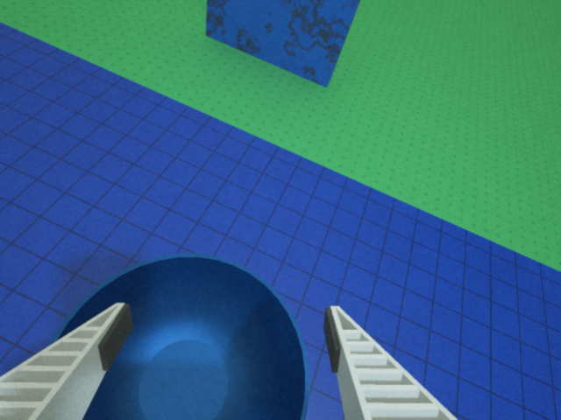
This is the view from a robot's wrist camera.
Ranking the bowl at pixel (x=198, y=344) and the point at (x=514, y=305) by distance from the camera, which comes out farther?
point at (x=514, y=305)
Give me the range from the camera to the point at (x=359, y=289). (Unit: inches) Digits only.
13
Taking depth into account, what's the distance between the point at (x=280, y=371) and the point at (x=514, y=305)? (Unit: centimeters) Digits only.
27
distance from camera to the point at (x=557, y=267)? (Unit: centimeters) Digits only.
125
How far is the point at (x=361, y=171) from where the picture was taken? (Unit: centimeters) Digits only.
132
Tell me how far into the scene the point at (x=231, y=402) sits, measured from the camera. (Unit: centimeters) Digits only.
25
